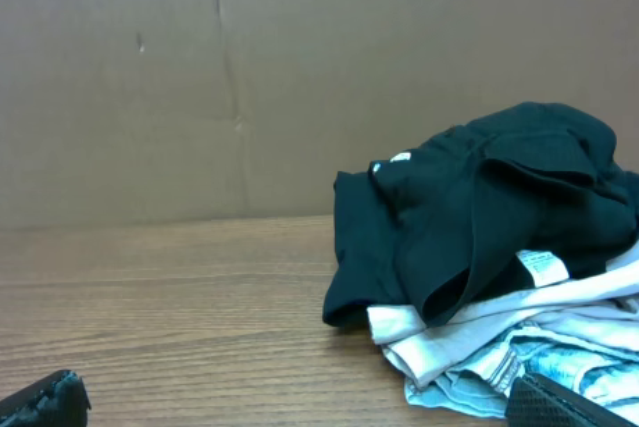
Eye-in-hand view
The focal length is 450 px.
Q1. If this photo were flipped vertically, which side would the white label at <542, 262> be on, right or left?
A1. Right

Q2. Suppose the picture is shown in a mirror. Does the white label at <542, 262> then appear on the right?
A2. No

